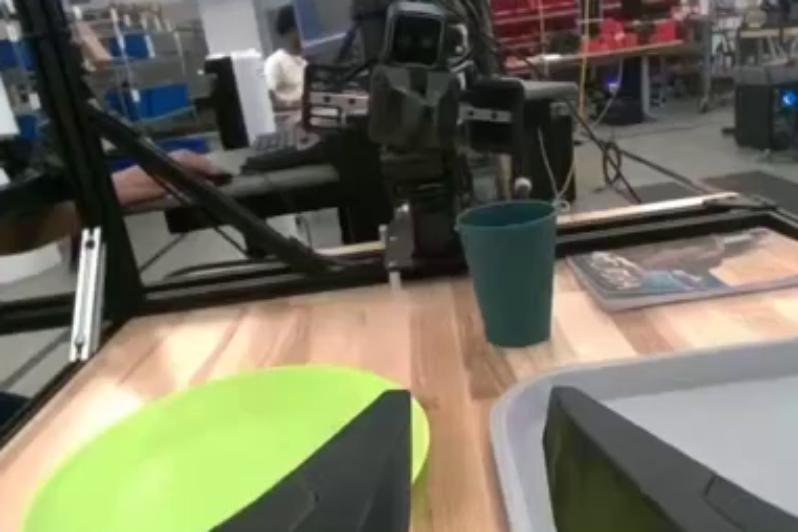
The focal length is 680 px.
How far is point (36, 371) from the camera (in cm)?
61.7
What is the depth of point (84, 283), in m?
0.645
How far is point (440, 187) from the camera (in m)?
0.719
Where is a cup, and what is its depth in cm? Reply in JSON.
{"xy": [501, 235], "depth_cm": 50.4}
